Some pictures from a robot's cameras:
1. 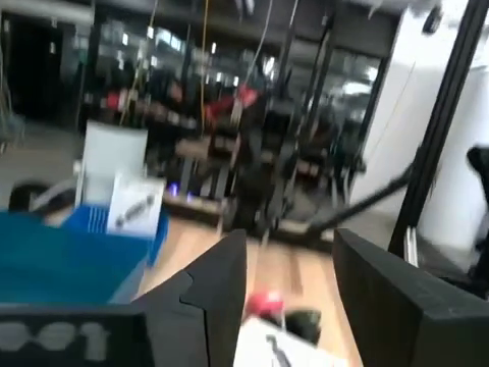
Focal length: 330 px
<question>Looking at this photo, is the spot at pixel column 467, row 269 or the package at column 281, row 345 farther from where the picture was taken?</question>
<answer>The spot at pixel column 467, row 269.</answer>
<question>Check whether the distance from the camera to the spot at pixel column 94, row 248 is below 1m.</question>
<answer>Yep.</answer>
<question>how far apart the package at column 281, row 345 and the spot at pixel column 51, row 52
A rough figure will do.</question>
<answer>Roughly 4.8m.</answer>
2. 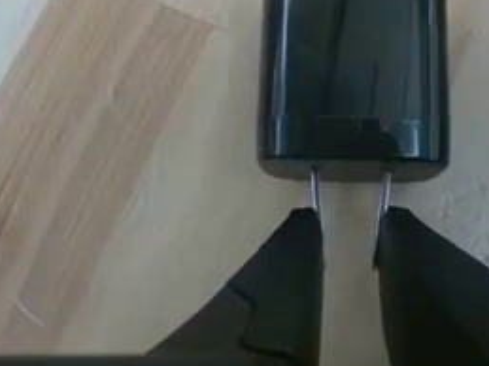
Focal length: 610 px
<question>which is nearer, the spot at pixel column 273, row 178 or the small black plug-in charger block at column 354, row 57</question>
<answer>The small black plug-in charger block at column 354, row 57.</answer>
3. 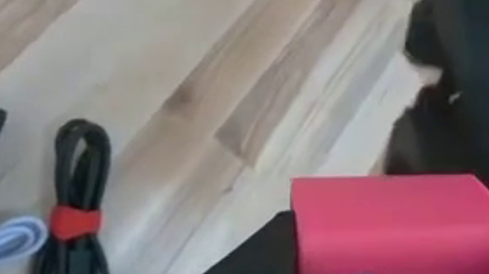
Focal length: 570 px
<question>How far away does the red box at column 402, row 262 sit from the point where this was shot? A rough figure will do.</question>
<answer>Roughly 0.1m.</answer>
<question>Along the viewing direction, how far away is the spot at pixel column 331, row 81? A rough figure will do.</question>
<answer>Roughly 0.5m.</answer>
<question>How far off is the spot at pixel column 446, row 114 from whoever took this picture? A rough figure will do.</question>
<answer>Roughly 0.2m.</answer>
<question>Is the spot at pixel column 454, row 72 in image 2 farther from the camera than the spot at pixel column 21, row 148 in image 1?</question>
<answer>Nope.</answer>
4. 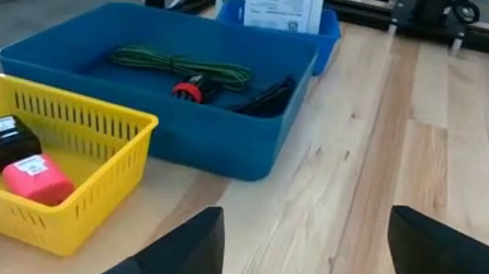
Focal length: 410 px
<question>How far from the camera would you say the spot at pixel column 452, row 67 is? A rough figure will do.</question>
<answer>Roughly 0.6m.</answer>
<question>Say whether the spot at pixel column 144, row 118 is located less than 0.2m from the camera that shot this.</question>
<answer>Nope.</answer>
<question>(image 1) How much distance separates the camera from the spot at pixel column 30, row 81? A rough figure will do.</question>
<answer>Roughly 4.2m.</answer>
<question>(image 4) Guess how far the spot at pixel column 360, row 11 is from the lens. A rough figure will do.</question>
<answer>Roughly 0.7m.</answer>
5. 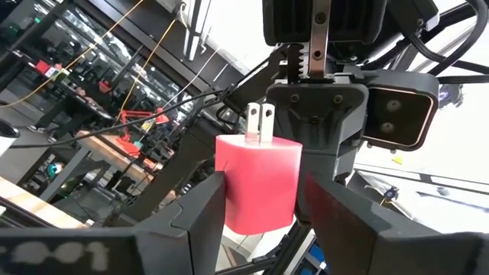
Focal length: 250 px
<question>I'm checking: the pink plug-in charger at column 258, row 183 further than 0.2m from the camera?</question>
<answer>Nope.</answer>
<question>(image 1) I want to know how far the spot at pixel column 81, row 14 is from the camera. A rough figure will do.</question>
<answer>Roughly 4.0m.</answer>
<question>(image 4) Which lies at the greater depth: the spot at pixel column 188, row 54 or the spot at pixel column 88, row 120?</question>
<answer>The spot at pixel column 188, row 54.</answer>
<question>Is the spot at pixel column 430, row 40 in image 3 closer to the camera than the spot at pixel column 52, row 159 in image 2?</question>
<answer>Nope.</answer>
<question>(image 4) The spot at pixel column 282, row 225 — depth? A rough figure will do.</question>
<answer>Roughly 0.3m.</answer>
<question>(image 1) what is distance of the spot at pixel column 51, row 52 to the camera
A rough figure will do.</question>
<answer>Roughly 4.1m.</answer>
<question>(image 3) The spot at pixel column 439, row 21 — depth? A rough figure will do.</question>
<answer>Roughly 0.2m.</answer>
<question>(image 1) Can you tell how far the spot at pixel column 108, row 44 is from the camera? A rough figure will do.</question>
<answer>Roughly 4.0m.</answer>
